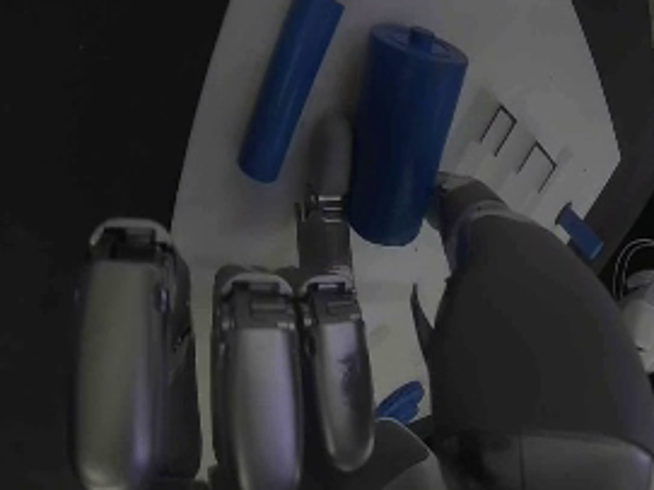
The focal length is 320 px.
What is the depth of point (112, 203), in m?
0.09
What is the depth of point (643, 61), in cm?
22.7
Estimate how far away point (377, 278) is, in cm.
18.8
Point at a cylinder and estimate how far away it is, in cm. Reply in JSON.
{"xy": [411, 85], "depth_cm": 9.3}
